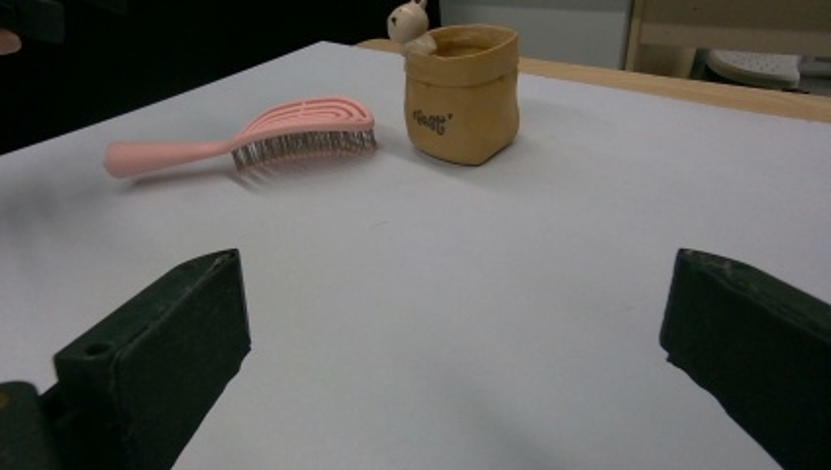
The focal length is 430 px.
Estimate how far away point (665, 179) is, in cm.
25.9
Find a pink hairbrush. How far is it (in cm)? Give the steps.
Pixel: (318, 126)
Opposite edges: (104, 163), (373, 120)
Size in pixels = √((373 − 104)² + (163 − 120)²) = 272 px
True size ≈ 22.1 cm
Depth = focal length × true size / size in pixels = 430 × 22.1 / 272 = 34.9 cm
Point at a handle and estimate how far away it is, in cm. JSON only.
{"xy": [134, 159], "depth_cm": 34.2}
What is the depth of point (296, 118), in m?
0.341
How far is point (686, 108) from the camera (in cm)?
32.7
